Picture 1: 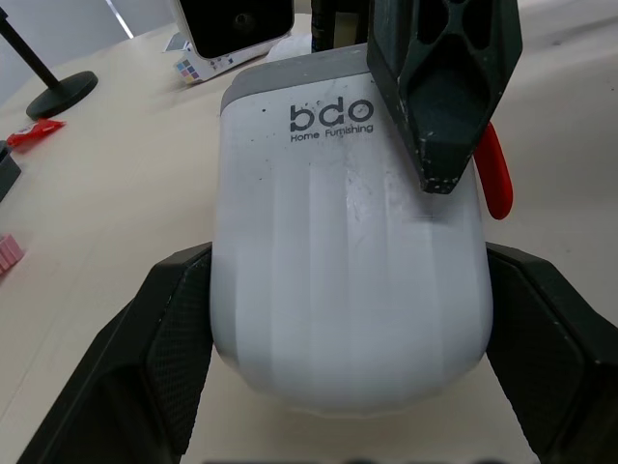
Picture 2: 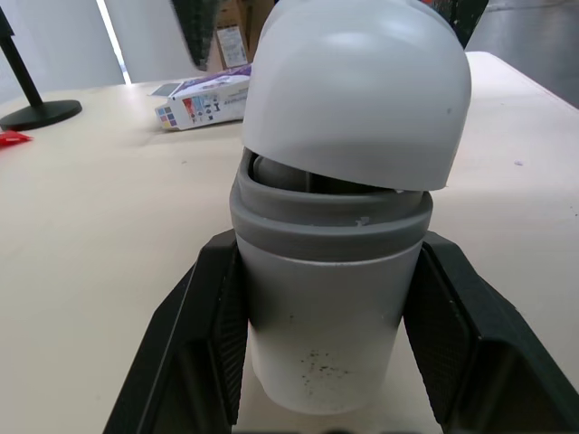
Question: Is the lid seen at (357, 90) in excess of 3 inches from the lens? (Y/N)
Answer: N

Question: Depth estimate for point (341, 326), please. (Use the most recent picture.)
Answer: 2.9 inches

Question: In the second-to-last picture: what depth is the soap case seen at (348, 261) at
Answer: 2.9 inches

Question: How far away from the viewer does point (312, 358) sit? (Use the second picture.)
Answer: 3.2 inches

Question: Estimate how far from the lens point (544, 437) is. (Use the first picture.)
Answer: 2.6 inches

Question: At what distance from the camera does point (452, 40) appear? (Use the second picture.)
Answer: 2.6 inches

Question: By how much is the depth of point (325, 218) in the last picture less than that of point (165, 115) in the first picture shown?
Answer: 11.5 inches

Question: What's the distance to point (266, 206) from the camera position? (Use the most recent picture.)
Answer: 2.6 inches

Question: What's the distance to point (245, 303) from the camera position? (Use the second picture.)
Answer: 3.3 inches

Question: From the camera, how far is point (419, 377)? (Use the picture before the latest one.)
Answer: 2.7 inches

